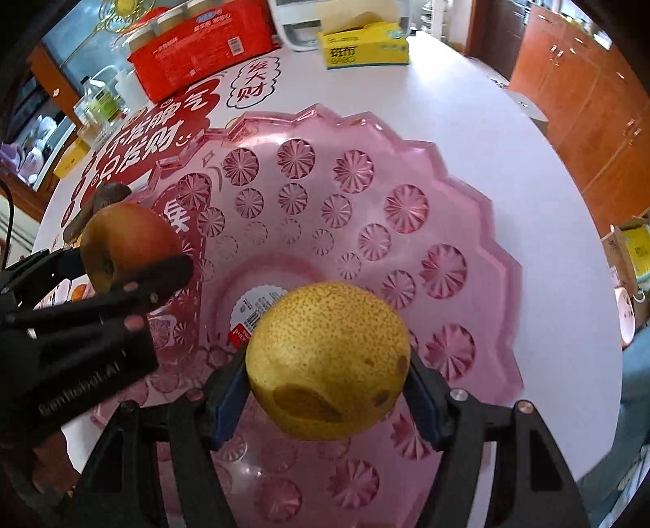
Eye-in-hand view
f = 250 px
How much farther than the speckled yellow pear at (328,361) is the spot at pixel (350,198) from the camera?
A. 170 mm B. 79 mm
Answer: B.
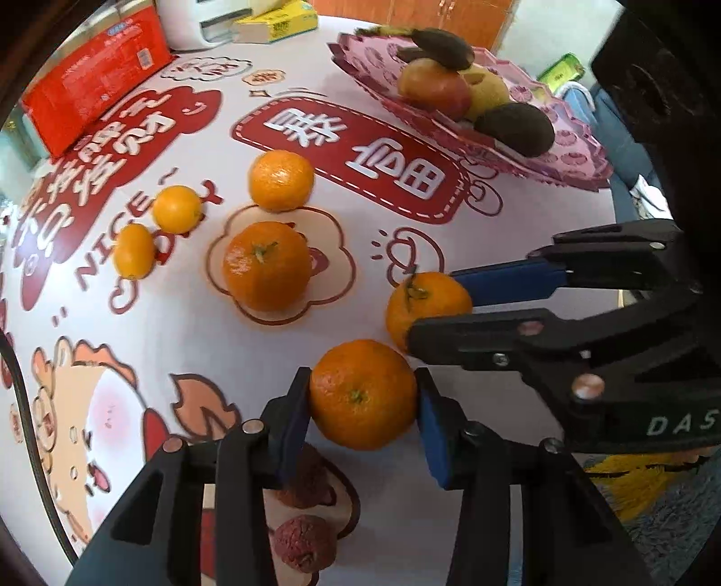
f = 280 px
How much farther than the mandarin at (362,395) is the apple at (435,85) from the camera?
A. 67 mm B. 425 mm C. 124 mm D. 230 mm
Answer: A.
